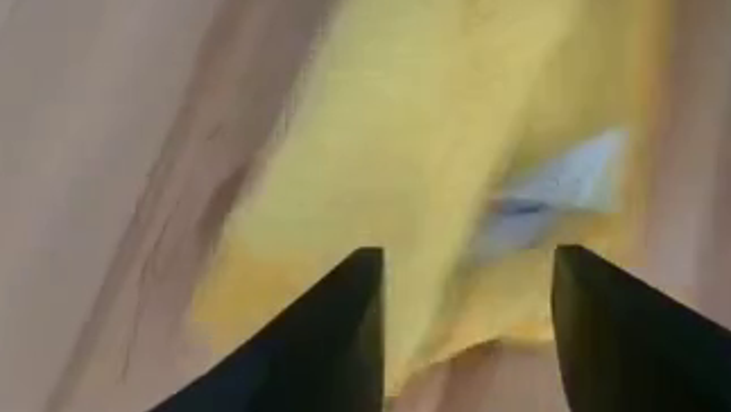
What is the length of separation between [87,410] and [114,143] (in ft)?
0.241

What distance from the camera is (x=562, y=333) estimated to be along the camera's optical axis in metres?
0.099

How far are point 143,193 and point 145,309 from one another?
33mm

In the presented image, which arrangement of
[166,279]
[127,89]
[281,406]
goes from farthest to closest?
[127,89] → [166,279] → [281,406]

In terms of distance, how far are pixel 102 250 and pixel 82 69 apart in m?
0.063

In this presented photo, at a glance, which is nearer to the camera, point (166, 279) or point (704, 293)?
point (704, 293)

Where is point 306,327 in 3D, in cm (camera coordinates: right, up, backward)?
(-0.6, -1.3, -8.0)

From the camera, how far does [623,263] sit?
0.505 ft

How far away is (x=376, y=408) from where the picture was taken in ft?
0.313

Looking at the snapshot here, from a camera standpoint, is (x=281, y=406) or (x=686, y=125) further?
(x=686, y=125)

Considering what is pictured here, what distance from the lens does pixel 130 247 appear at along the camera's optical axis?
200 millimetres

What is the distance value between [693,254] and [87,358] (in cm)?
14.8

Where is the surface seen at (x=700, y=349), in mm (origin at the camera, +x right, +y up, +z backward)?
(33, -14, -72)

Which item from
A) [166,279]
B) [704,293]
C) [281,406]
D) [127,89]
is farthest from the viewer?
[127,89]

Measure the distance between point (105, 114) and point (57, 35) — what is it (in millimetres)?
40

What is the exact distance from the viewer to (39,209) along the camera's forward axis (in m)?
0.216

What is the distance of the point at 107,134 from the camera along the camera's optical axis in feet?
0.710

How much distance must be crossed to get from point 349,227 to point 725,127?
0.277 feet

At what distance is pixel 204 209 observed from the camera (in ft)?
0.643

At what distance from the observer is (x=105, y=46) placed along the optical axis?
229 mm

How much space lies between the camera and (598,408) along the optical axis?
0.087m

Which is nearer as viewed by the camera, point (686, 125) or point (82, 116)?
point (686, 125)

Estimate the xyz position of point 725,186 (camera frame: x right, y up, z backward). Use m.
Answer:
(0.076, 0.004, -0.152)
